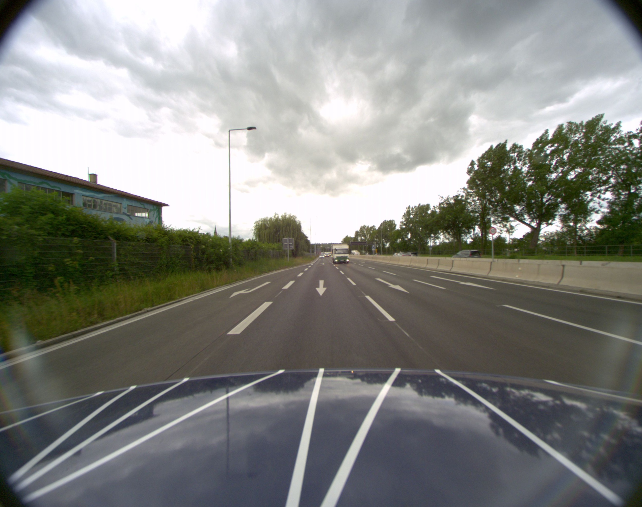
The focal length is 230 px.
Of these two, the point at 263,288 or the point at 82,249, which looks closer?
the point at 82,249

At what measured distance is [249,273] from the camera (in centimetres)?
1773

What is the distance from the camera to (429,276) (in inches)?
547

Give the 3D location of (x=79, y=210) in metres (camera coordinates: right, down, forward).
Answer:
(-8.68, -1.63, 8.08)

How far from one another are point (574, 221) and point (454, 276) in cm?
3008

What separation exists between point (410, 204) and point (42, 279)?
8095cm

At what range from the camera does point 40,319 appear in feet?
16.4

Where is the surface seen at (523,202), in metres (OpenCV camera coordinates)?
(32.41, -8.54, 36.23)

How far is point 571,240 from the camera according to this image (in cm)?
3332

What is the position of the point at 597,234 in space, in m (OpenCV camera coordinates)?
(33.27, -2.58, 27.29)

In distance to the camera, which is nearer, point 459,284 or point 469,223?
point 459,284

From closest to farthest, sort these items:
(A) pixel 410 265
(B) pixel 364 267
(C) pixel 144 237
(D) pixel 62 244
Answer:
(D) pixel 62 244 → (C) pixel 144 237 → (A) pixel 410 265 → (B) pixel 364 267

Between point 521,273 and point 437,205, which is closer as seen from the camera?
point 521,273

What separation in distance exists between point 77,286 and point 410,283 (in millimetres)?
12838

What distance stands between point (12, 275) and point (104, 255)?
10.1 ft

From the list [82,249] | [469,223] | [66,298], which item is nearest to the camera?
[66,298]

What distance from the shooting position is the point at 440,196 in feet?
144

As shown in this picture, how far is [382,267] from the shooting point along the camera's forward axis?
76.7ft

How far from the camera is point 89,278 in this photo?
25.9 ft

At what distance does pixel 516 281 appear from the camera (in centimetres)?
1000

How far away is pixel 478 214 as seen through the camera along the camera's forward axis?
1777 inches

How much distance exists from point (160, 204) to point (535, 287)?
37635mm

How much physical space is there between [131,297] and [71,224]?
10.5 feet
